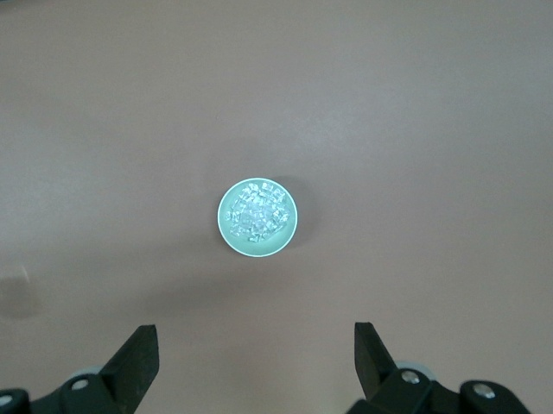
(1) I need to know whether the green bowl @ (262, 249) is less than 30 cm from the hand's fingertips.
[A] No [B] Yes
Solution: [A]
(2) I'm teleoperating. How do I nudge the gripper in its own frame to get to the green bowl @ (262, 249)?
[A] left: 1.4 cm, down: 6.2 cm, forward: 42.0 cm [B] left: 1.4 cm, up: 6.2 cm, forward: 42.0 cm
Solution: [A]
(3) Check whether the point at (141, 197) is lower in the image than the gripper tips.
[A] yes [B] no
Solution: [B]
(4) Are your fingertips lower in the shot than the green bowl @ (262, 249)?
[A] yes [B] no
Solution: [A]
